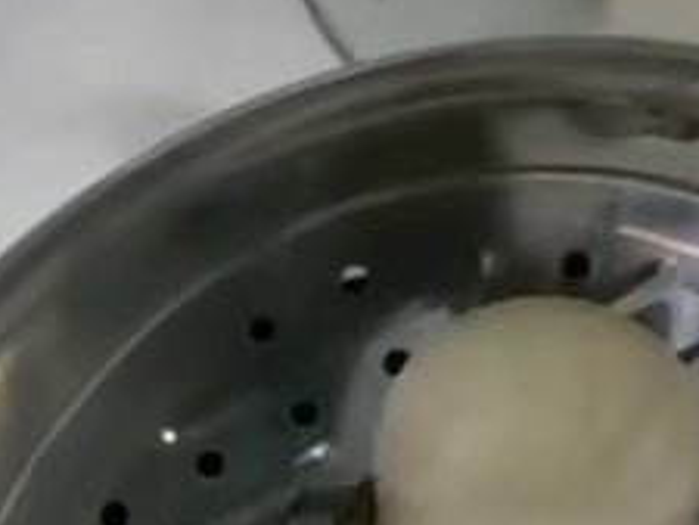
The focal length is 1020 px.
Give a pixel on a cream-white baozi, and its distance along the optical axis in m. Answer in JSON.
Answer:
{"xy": [529, 442], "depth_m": 0.215}

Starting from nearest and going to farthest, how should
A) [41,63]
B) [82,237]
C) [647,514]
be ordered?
1. [82,237]
2. [647,514]
3. [41,63]

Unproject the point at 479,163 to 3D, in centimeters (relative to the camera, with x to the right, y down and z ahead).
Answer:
(3.0, -2.2, 22.7)

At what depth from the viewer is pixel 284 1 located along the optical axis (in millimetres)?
418

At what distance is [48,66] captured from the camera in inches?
16.71

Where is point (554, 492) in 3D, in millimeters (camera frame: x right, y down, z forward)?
(44, 49, 212)

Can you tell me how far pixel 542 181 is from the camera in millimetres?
241

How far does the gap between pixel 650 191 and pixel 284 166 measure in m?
0.093

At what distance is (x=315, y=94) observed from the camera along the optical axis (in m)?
0.183

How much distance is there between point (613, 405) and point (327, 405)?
7.0 cm

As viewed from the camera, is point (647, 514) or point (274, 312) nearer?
point (647, 514)

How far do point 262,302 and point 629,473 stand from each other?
0.095m

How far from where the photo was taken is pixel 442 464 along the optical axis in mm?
219

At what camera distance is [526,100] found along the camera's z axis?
19.0cm

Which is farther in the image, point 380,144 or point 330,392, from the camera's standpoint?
point 330,392

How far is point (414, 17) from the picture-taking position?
0.410m

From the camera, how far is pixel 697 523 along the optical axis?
8.40 inches

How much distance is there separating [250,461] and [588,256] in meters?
0.096
